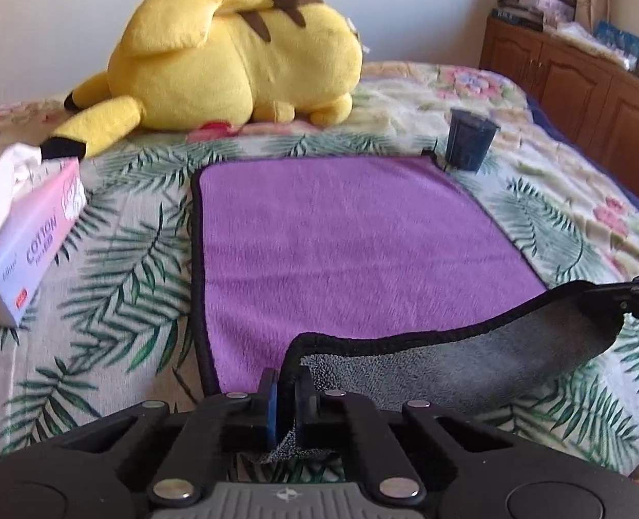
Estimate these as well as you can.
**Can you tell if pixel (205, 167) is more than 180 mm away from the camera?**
yes

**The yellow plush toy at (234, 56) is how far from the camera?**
469 mm

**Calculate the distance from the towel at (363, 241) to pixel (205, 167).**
186 mm

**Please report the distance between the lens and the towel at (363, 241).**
303 mm

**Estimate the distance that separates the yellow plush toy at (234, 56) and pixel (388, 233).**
349 mm

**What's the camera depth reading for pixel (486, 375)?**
186 mm

